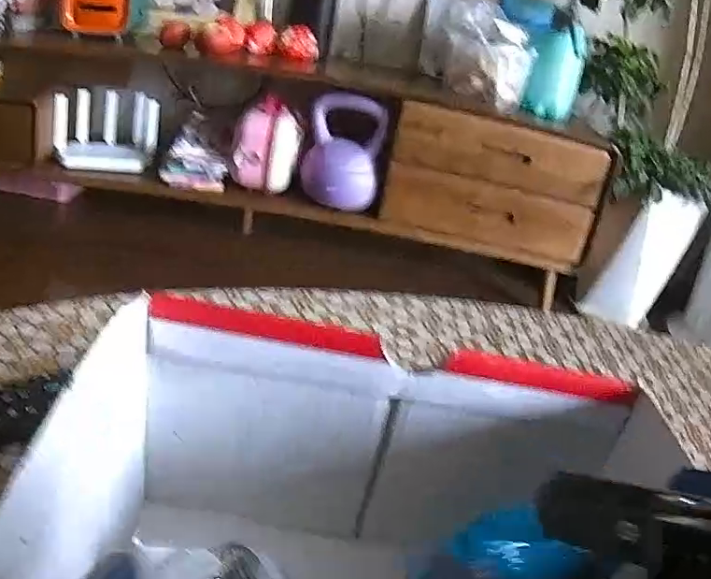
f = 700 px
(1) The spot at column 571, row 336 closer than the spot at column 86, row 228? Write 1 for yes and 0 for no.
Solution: 1
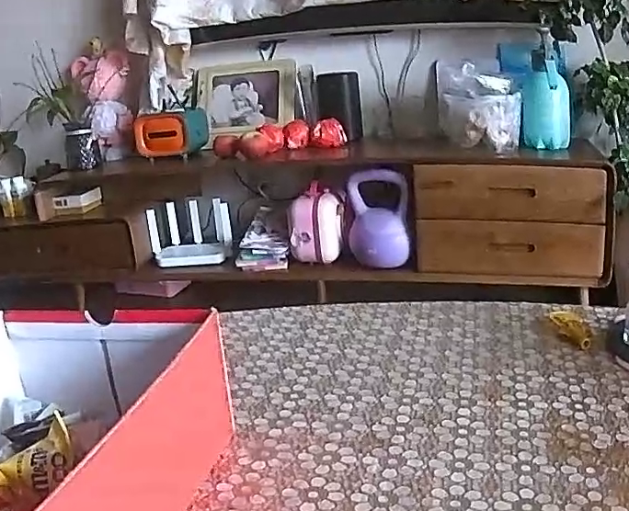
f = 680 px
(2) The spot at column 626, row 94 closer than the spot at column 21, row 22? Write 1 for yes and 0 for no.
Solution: 1
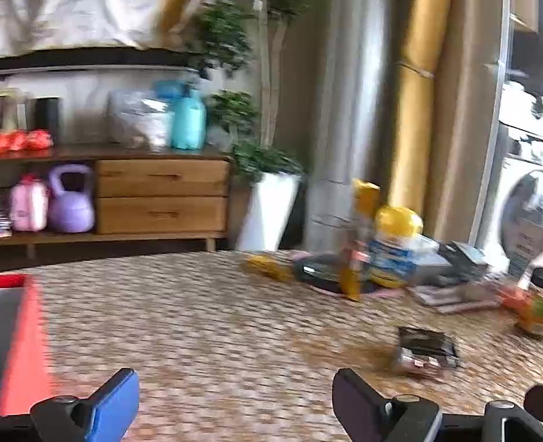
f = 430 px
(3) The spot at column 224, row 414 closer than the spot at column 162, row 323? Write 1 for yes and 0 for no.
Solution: 1
